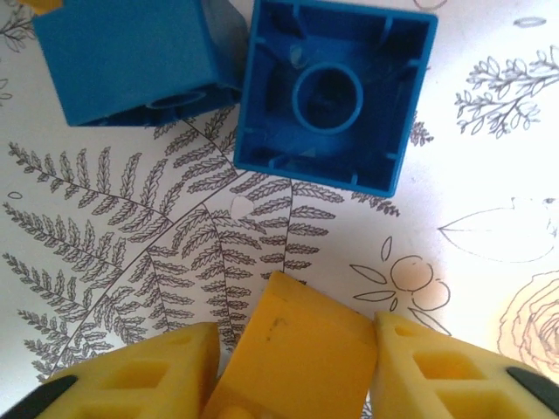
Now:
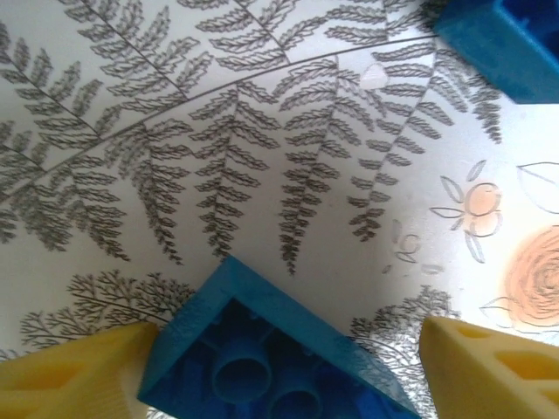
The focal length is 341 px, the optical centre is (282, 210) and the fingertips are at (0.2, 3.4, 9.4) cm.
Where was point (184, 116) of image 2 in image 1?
[126, 282]
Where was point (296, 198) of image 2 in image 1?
[225, 319]
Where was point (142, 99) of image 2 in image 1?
[99, 280]
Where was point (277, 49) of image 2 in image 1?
[161, 217]
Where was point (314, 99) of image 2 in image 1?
[202, 241]
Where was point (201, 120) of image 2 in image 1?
[136, 282]
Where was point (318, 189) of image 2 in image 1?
[239, 307]
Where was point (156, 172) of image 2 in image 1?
[126, 323]
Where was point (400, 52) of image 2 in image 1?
[252, 179]
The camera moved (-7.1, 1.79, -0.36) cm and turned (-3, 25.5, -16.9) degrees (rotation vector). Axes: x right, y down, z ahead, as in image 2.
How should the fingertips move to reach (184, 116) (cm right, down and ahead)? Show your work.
Match in image 1: (126, 282)
Lens distortion: small
Corrected for the turn = (126, 282) rotated by (3, -25.5, 16.9) degrees = (-142, 193)
Parallax in x = -142 - 184 = -326 px
Pixels from centre = -142 - 282 = -424 px
Depth = (focal length * move right - pixels from centre * move ahead) / parallax = (341 * (-7.1) - (-424) * (-0.36)) / (-326) = (-2421.1 - 152.64) / (-326) = -2573.74 / (-326) = 7.9 cm
Right of the camera = (x - centre x) * depth / focal length = (184 - 282) * 7.9 / 341 = -2.3 cm
Down from the camera = (y - centre y) * depth / focal length = (116 - 210) * 7.9 / 341 = -2.2 cm
Offset = (right, down, depth) - fingertips = (-2.3, -2.2, 7.9) - (0.2, 3.4, 9.4) = (-2.5, -5.6, -1.5) cm
Is that point where the fingertips would close? no
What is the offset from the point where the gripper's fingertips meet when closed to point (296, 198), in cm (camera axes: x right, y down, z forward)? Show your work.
Match in image 1: (225, 319)
Lens distortion: small
Corrected for the turn = (225, 319) rotated by (3, -25.5, 16.9) degrees = (12, 271)
Parallax in x = 12 - 296 = -284 px
Pixels from centre = 12 - 282 = -270 px
Depth = (focal length * move right - pixels from centre * move ahead) / parallax = (341 * (-7.1) - (-270) * (-0.36)) / (-284) = (-2421.1 - 97.2) / (-284) = -2518.3 / (-284) = 8.9 cm
Right of the camera = (x - centre x) * depth / focal length = (296 - 282) * 8.9 / 341 = 0.4 cm
Down from the camera = (y - centre y) * depth / focal length = (198 - 210) * 8.9 / 341 = -0.3 cm
Offset = (right, down, depth) - fingertips = (0.4, -0.3, 8.9) - (0.2, 3.4, 9.4) = (0.2, -3.7, -0.5) cm
Is that point where the fingertips would close? no
